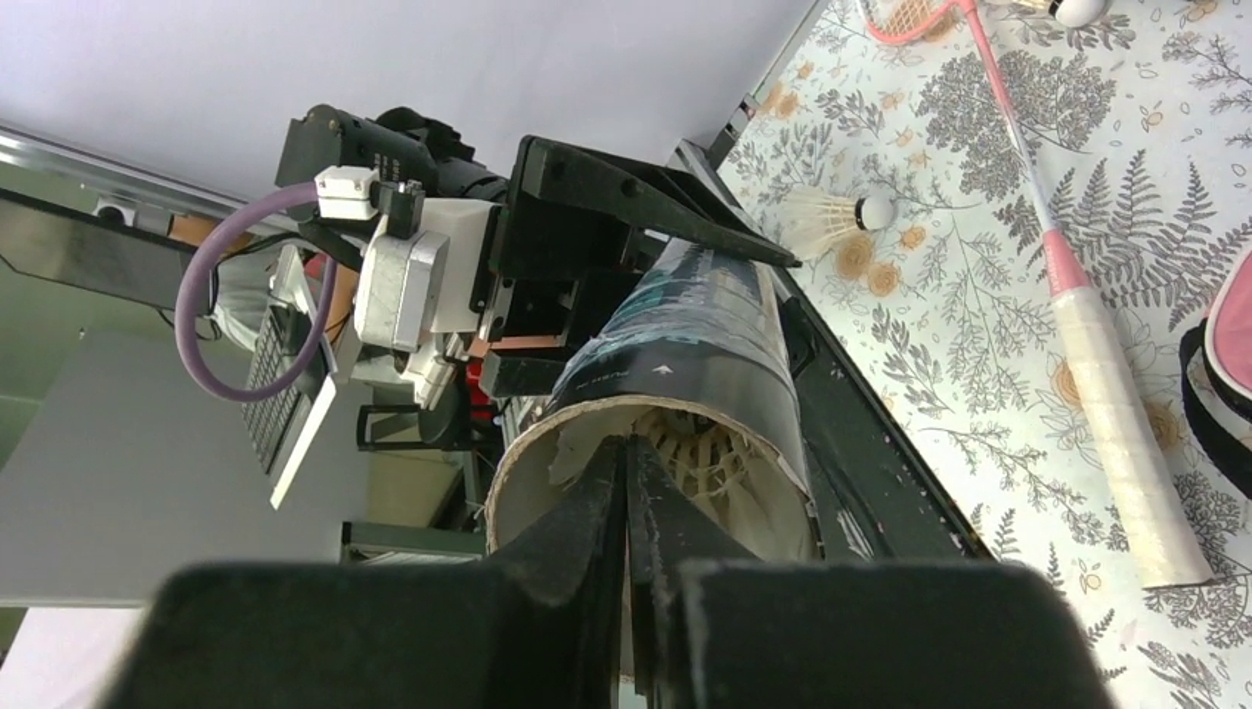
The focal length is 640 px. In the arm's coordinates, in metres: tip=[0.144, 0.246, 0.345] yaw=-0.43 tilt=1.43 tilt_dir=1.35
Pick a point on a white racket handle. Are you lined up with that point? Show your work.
White racket handle: pixel (1171, 562)
Where the gripper would land if lowered vertically: (1170, 552)
Gap right in the picture ≈ -0.001 m
Gap up in the picture ≈ -0.004 m
Picture right, in the arm's axes = (cos(yaw), sin(yaw)) = (cos(-0.43), sin(-0.43)) = (0.909, -0.417)
Picture up, in the arm's axes = (-sin(yaw), cos(yaw)) = (0.417, 0.909)
Move = gap right * picture right + gap up * picture up = -0.001 * (0.909, -0.417) + (-0.004) * (0.417, 0.909) = (-0.003, -0.003) m
New position = tip + move = (0.144, 0.246) + (-0.003, -0.003) = (0.141, 0.243) m
Distance to move = sqrt((-0.003)^2 + (-0.003)^2) = 0.004 m
Lined up (within 0.02 m)? 0.004 < 0.02, so yes
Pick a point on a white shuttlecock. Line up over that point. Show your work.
White shuttlecock: pixel (827, 217)
Where the gripper would land if lowered vertically: (1170, 552)
Gap right in the picture ≈ -0.149 m
Gap up in the picture ≈ 0.291 m
Picture right, in the arm's axes = (cos(yaw), sin(yaw)) = (cos(-0.43), sin(-0.43)) = (0.909, -0.417)
Picture up, in the arm's axes = (-sin(yaw), cos(yaw)) = (0.417, 0.909)
Move = gap right * picture right + gap up * picture up = -0.149 * (0.909, -0.417) + 0.291 * (0.417, 0.909) = (-0.014, 0.327) m
New position = tip + move = (0.144, 0.246) + (-0.014, 0.327) = (0.130, 0.573) m
Distance to move = sqrt((-0.014)^2 + 0.327^2) = 0.327 m
Lined up to begin with (within 0.02 m)? 0.327 >= 0.02, so no
